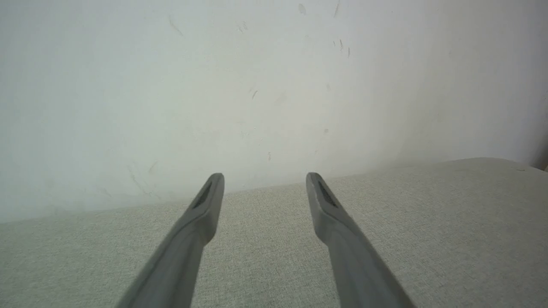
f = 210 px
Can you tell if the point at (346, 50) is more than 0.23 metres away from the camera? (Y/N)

Y

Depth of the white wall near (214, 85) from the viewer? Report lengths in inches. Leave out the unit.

14.3

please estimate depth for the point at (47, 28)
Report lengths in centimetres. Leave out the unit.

27.3

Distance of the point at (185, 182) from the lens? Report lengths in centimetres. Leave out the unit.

42.7

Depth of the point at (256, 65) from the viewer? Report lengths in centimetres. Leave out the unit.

36.5

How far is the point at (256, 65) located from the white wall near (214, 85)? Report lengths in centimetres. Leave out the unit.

8.0

